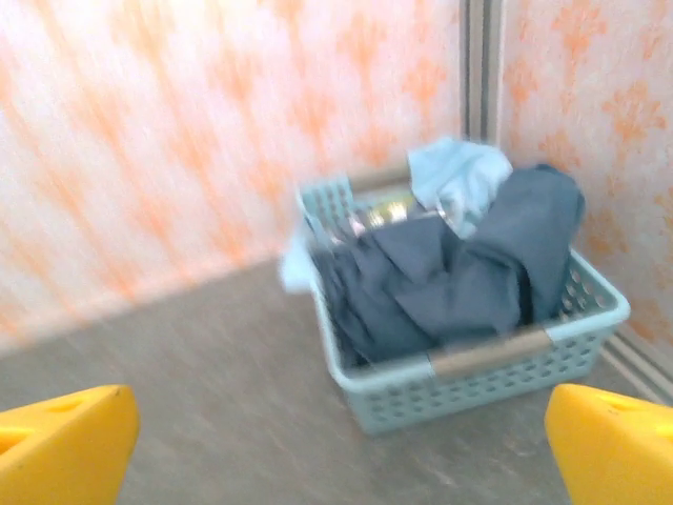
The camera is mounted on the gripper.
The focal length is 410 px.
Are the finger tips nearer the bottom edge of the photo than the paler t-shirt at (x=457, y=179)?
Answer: yes
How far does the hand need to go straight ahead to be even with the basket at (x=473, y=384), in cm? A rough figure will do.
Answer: 16
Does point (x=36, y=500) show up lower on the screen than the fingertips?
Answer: yes
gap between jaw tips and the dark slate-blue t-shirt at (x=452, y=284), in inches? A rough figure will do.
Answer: 9
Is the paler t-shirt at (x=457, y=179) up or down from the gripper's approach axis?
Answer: down
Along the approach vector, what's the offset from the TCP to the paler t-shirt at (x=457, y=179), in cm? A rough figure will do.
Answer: 38
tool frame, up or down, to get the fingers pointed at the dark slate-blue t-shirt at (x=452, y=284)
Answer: down
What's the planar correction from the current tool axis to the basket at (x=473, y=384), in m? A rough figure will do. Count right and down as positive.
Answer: [+0.10, +0.15]
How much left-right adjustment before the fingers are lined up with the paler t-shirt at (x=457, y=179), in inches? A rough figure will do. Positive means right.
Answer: +5
